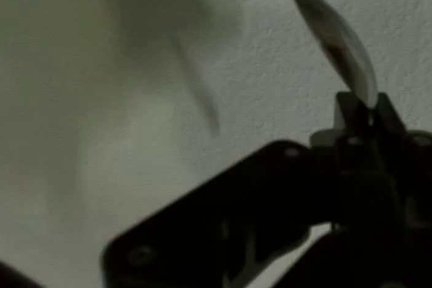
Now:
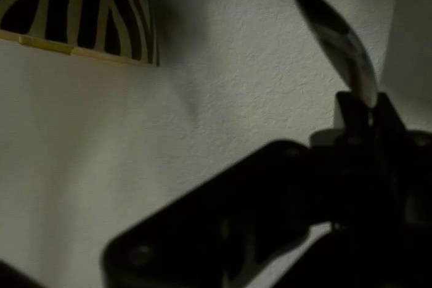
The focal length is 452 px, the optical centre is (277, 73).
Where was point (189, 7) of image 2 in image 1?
out of view
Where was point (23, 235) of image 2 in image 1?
[33, 130]
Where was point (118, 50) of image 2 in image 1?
out of view
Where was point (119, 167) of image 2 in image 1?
[120, 36]
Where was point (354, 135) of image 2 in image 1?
on the gripper
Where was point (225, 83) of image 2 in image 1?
out of view
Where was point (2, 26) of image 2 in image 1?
out of view
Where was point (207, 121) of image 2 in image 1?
out of view
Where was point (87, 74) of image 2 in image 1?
out of view
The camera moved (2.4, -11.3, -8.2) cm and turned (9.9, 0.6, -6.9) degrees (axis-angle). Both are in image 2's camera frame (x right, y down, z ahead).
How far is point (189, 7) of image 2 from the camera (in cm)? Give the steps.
Match in image 1: out of view, so can't triangulate
Depth by eye ≈ 66.7 cm
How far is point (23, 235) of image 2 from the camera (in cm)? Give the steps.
Match in image 1: (33, 130)
Lens distortion: small
Corrected for the turn = (33, 130) rotated by (-9.9, -0.6, 6.9) degrees = (9, 181)
Parallax in y = 181 - 235 = -54 px
Pixels from centre = 181 - 73 = 108 px
Depth = (focal length * move down - pixels from centre * move ahead) / parallax = (452 * (-11.3) - 108 * (-8.2)) / (-54) = (-5107.6 - (-885.6)) / (-54) = -4222 / (-54) = 78.2 cm
